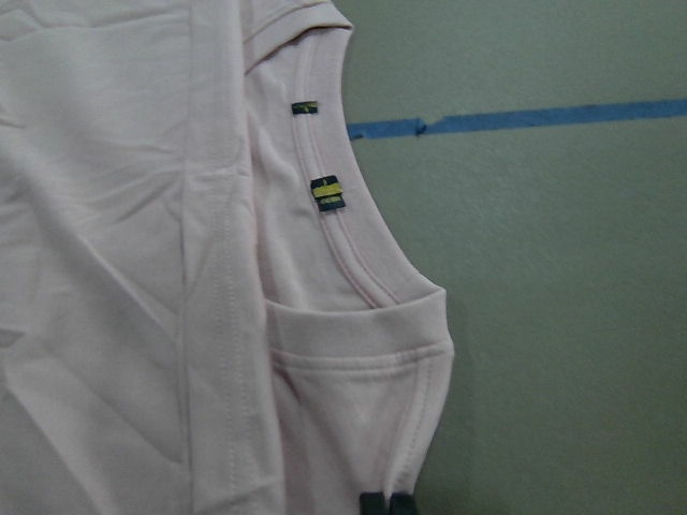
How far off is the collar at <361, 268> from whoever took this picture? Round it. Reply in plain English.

Looks like 20 cm.

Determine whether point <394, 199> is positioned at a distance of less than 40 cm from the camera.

yes

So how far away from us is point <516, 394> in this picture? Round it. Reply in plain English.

Its depth is about 17 cm.

